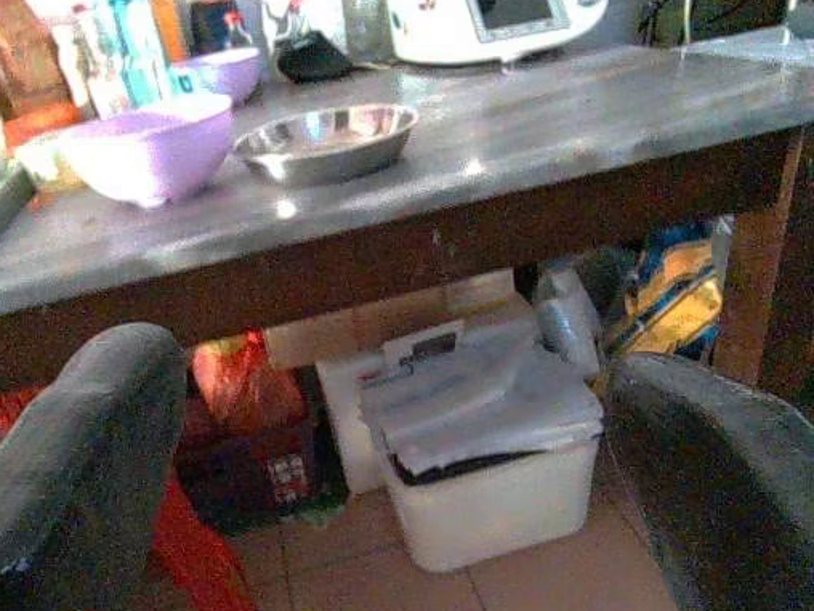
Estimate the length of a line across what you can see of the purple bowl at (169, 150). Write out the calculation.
Physical span ≈ 12.5 cm
Opposite edges: (79, 176), (231, 133)
Span in the image = √((231 − 79)² + (176 − 133)²) = 158 px
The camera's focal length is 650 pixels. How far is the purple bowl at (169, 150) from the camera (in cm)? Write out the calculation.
Distance from the camera = focal length × physical span ÷ span in the image = 650 × 12.5 ÷ 158 = 51.4 cm
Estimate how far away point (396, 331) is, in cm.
106.6
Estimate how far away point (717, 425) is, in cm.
7.6
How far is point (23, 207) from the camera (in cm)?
59.9
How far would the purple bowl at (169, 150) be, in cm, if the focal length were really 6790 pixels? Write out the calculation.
Distance from the camera = focal length × physical span ÷ span in the image = 6790 × 12.5 ÷ 158 = 537.2 cm
